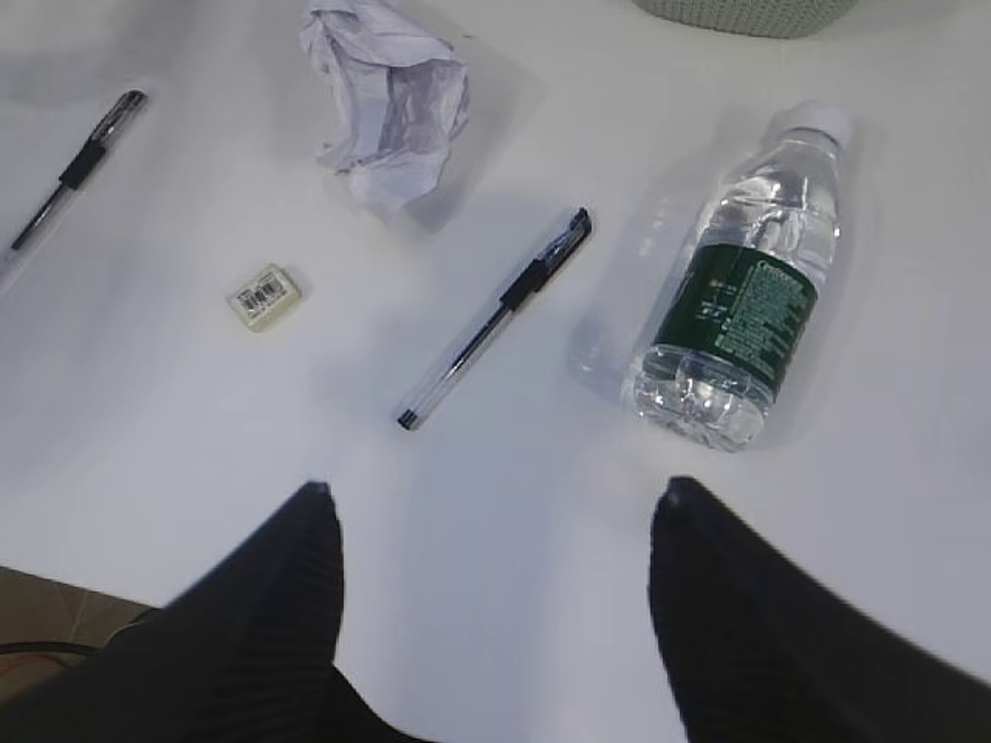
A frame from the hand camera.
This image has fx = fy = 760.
The arm's lateral step to align the jaws with the bottle at (744, 296) is 4.5 in to the right.
The gap from the gripper tips to the pen at (496, 318) is around 11.0 in.
The along-axis distance from the fingertips to the bottle at (744, 296) works out to 8.3 in.
